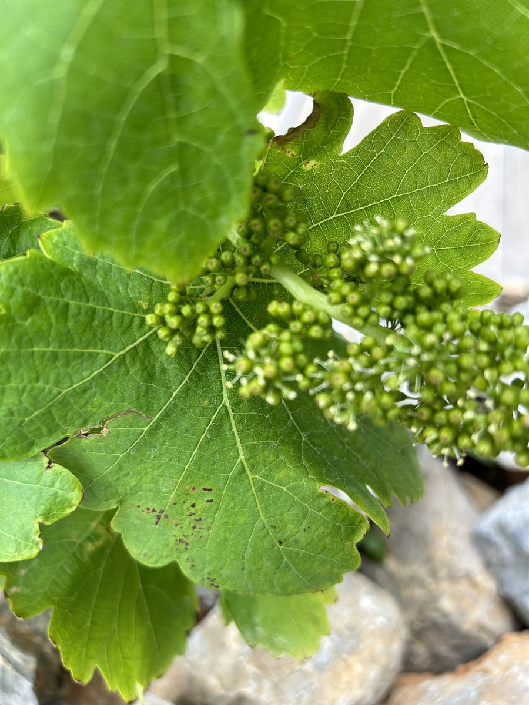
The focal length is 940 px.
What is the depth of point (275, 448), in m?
0.222
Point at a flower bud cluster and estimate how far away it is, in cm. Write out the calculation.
Pixel: (230, 269)
Opposite edges: (166, 351), (297, 190)
Apparent span = √((297 - 166)² + (351 - 190)²) = 208 px
True span ≈ 4.2 cm
Distance from the camera = focal length × true span / apparent span = 940 × 4.2 / 208 = 19.0 cm
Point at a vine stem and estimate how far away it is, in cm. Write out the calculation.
Pixel: (315, 297)
Opposite edges: (228, 235), (383, 341)
Apparent span = √((383 - 228)² + (341 - 235)²) = 188 px
True span ≈ 3.7 cm
Distance from the camera = focal length × true span / apparent span = 940 × 3.7 / 188 = 18.5 cm
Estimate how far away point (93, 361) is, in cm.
20.8
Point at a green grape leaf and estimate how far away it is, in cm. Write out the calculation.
Pixel: (388, 185)
Opposite edges: (278, 137), (496, 242)
Apparent span = √((496 - 278)² + (242 - 137)²) = 242 px
True span ≈ 5.5 cm
Distance from the camera = focal length × true span / apparent span = 940 × 5.5 / 242 = 21.4 cm
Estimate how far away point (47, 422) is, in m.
0.207
